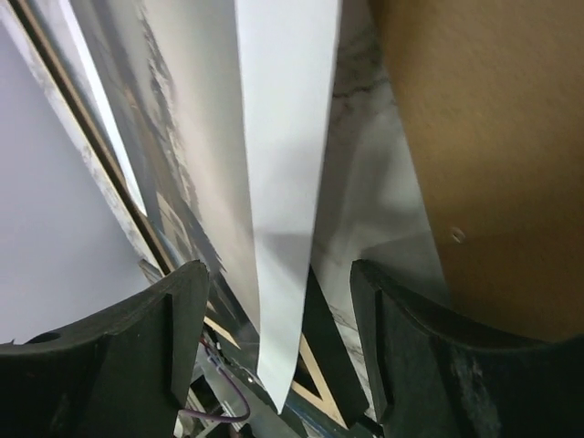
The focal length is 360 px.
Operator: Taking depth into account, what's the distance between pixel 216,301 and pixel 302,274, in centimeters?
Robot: 20.3 centimeters.
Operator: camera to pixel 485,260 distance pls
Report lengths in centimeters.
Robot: 10.0 centimeters.
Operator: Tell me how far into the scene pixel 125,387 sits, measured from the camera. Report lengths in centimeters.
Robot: 7.6 centimeters.
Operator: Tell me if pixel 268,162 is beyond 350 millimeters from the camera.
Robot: No.
